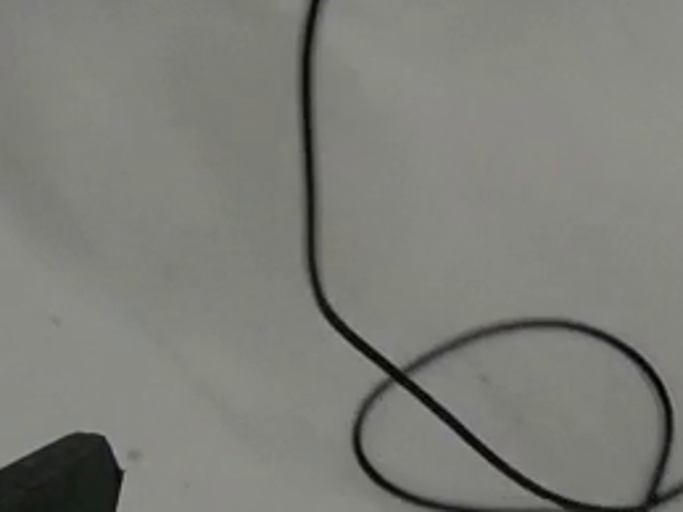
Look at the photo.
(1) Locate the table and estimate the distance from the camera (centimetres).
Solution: (510, 428), 39.5 cm
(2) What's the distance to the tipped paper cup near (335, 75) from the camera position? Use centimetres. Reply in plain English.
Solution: I can't spot any tipped paper cup.
